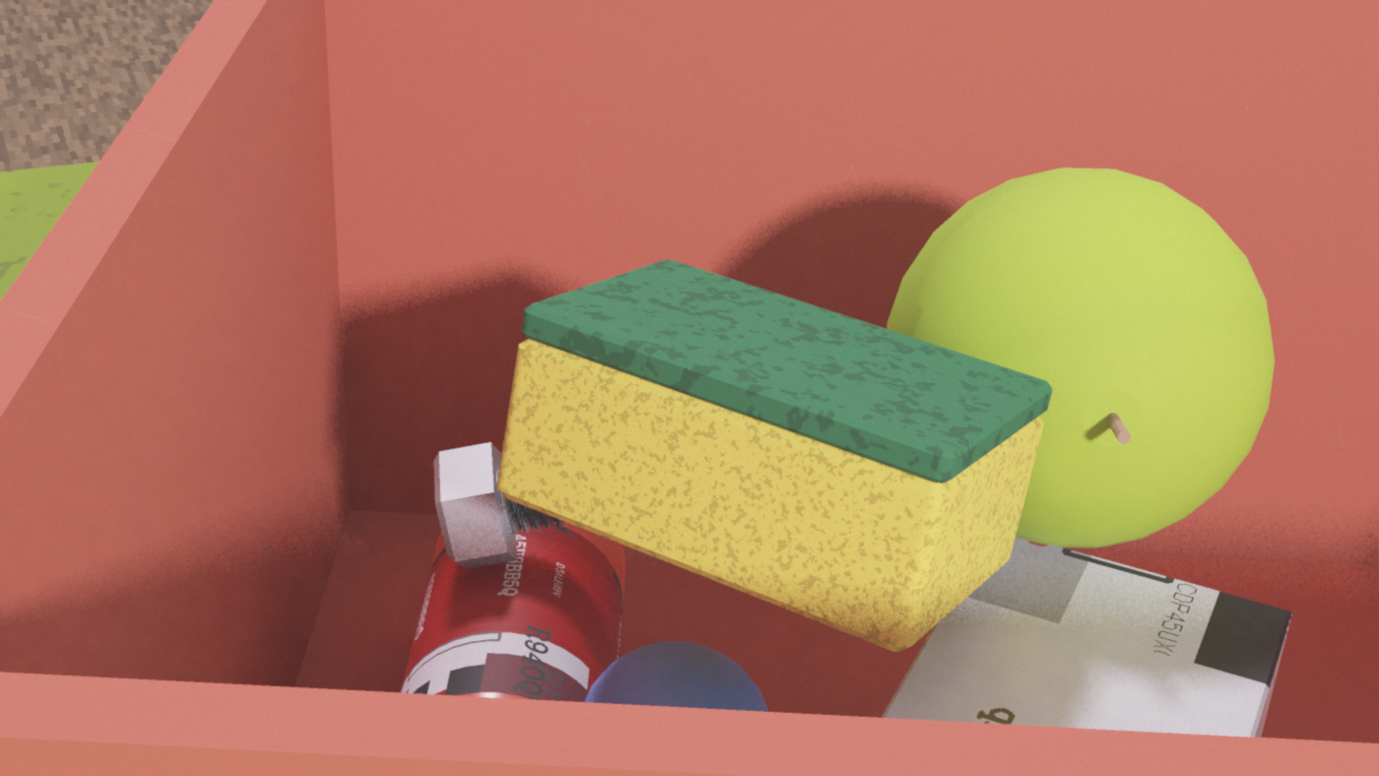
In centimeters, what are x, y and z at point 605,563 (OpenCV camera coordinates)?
(-2.0, 4.1, 45.9)

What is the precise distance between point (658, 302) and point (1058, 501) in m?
0.087

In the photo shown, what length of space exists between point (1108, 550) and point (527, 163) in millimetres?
194

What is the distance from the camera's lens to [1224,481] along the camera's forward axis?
392 mm

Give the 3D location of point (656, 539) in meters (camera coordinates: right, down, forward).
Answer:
(-0.006, 0.027, 0.350)

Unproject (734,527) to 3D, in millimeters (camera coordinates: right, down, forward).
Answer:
(8, 25, 342)

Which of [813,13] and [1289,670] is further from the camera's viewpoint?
[1289,670]

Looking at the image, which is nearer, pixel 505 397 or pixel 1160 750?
pixel 1160 750

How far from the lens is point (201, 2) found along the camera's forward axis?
9.637ft

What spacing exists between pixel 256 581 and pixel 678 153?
148 mm

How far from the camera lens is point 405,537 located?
0.529 meters

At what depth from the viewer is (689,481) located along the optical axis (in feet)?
1.130

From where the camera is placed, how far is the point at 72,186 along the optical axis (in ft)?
2.354

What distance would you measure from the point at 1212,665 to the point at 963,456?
0.259 ft

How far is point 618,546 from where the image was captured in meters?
0.473

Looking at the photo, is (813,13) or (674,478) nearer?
(674,478)

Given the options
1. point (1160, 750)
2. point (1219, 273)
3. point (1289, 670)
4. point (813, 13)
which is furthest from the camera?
point (1289, 670)

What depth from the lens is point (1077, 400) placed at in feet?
1.209

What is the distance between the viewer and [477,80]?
0.474 m

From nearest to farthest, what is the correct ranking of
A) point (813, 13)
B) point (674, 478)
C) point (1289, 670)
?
1. point (674, 478)
2. point (813, 13)
3. point (1289, 670)

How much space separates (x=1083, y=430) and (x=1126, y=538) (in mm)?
34

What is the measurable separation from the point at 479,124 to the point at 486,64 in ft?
0.052

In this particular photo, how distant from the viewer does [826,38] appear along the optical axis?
46.7 centimetres
